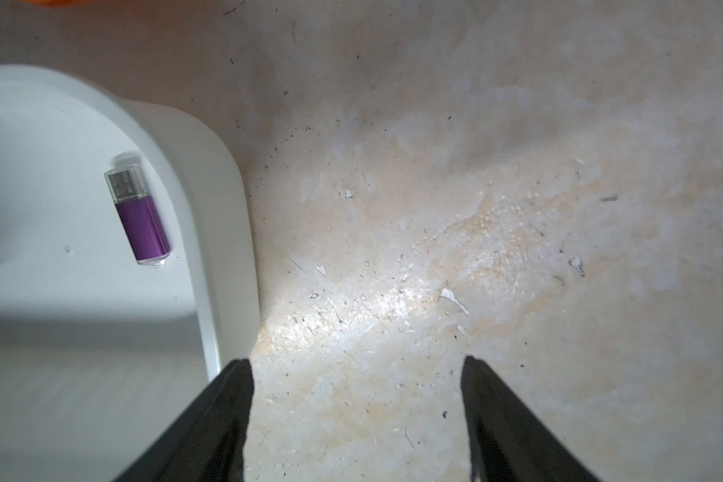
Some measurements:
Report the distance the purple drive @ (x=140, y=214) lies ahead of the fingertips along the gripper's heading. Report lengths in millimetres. Approximately 79 millimetres.
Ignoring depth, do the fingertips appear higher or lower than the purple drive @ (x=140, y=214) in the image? The fingertips are lower in the image.
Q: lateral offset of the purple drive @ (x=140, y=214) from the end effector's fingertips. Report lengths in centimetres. It's 11.0 centimetres left.
